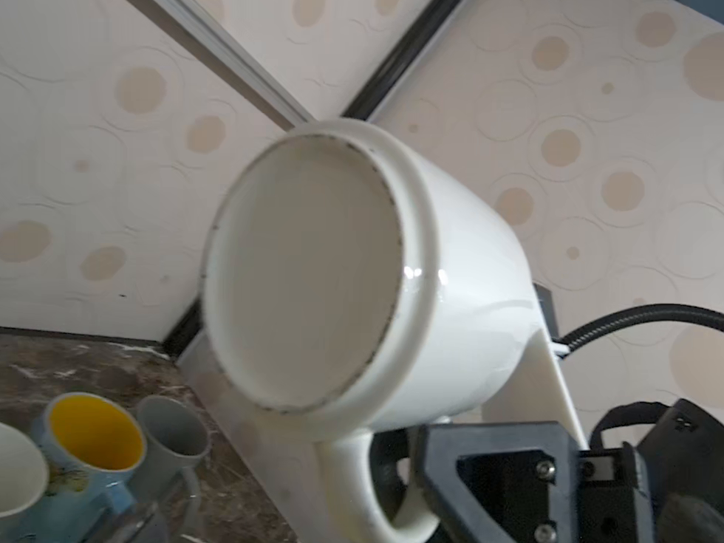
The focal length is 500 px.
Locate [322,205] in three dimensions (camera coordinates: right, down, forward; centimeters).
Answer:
(-1.0, -1.7, 13.4)

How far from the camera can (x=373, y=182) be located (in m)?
0.123

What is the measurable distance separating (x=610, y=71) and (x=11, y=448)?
0.830 meters

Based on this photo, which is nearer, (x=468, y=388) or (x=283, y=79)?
(x=468, y=388)

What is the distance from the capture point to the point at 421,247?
116mm

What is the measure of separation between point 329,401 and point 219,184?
72.2 cm

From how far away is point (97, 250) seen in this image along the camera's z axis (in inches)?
28.52

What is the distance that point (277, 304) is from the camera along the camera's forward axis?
139 mm

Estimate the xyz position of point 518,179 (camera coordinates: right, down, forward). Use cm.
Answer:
(24.8, -13.5, 75.2)

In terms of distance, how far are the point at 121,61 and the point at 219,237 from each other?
0.528 metres

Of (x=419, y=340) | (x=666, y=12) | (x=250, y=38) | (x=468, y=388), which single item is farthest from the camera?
(x=666, y=12)

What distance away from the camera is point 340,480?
133 millimetres

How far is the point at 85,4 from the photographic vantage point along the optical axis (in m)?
0.522

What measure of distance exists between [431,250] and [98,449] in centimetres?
47.1

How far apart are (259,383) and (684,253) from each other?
69.9cm

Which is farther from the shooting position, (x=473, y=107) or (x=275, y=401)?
(x=473, y=107)

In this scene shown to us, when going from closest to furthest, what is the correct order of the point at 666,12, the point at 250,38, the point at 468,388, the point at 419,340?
the point at 419,340
the point at 468,388
the point at 250,38
the point at 666,12

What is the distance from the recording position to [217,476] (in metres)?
0.707

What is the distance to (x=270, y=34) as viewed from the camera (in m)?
0.673

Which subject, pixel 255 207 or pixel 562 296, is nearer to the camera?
pixel 255 207

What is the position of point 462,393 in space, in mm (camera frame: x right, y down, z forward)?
(30, 33, 142)

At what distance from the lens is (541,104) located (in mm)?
757

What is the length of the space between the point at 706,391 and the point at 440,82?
59.3 cm
